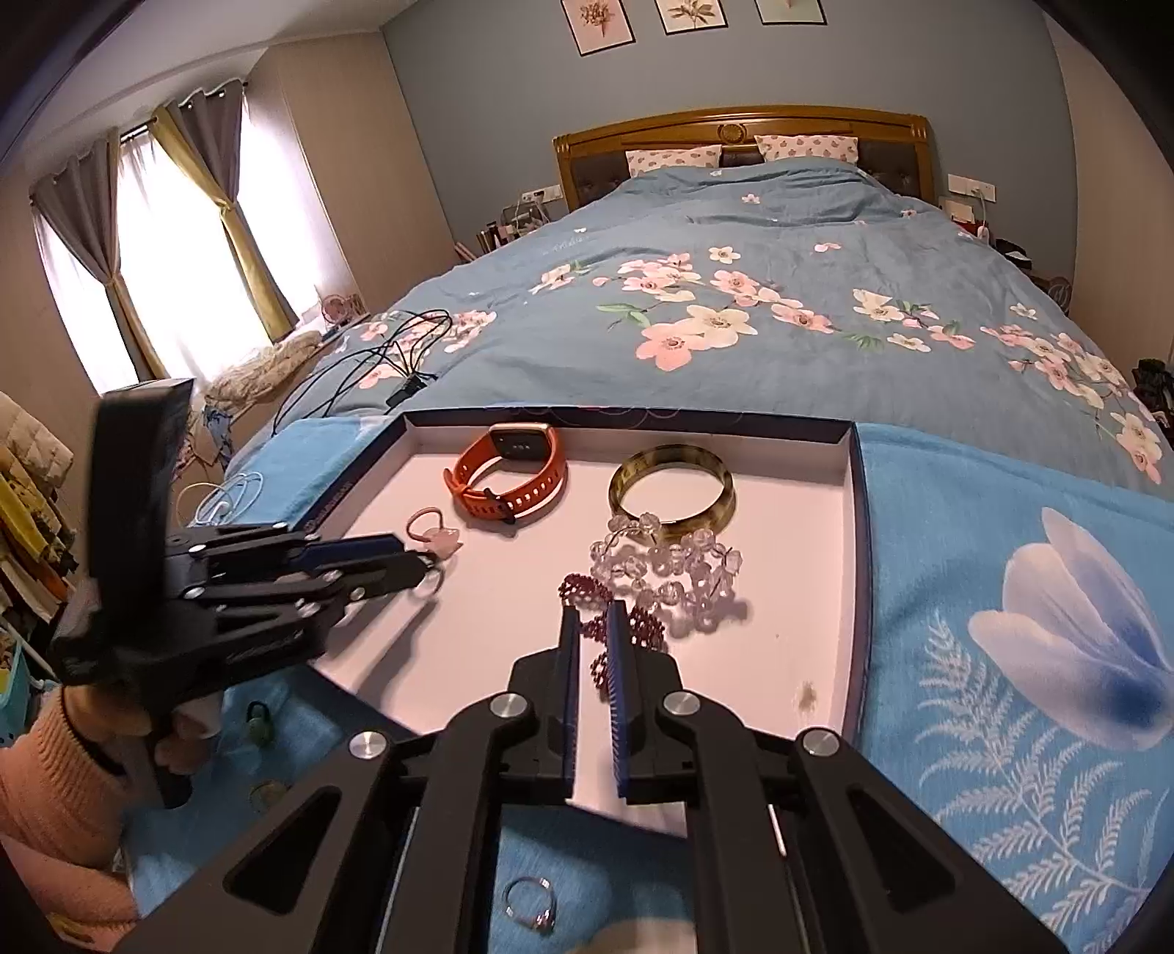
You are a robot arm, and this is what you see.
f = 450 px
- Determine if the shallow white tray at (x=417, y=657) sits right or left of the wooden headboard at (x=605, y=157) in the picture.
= left
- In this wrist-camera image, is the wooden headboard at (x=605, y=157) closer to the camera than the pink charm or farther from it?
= farther
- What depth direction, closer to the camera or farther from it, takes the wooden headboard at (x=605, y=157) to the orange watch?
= closer
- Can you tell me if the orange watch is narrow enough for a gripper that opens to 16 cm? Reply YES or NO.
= YES.
